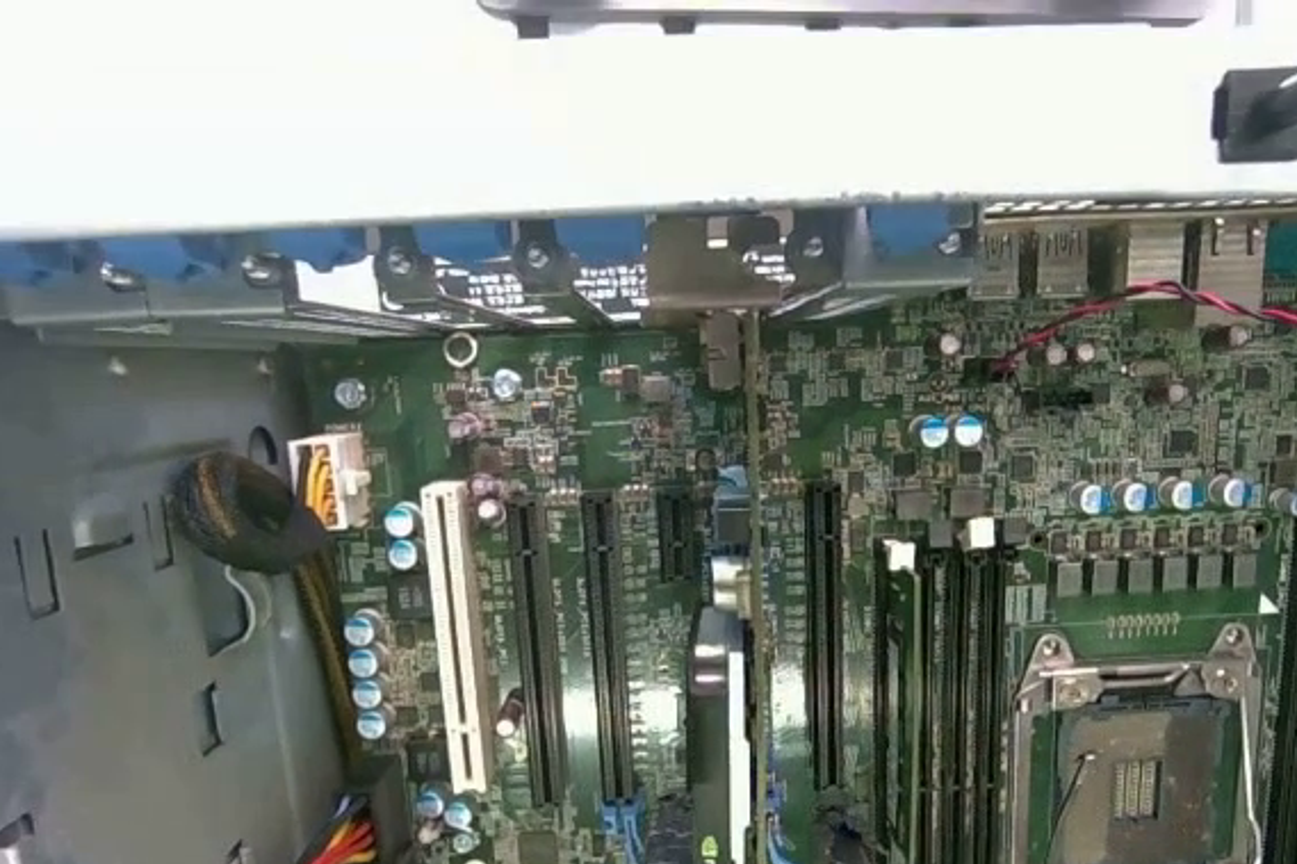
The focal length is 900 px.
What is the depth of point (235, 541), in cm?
18.3
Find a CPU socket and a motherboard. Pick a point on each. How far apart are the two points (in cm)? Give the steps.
CPU socket: pixel (1140, 742), depth ~ 26.8 cm
Motherboard: pixel (1081, 632), depth ~ 26.2 cm
Offset across the image ~ 3.9 cm
Depth offset = 26.8 - 26.2 = 0.6 cm
Distance = sqrt(offset across the image**2 + depth offset**2) = sqrt(3.9**2 + 0.6**2) = 3.9 cm
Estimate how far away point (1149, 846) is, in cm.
27.5
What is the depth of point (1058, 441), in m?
0.251
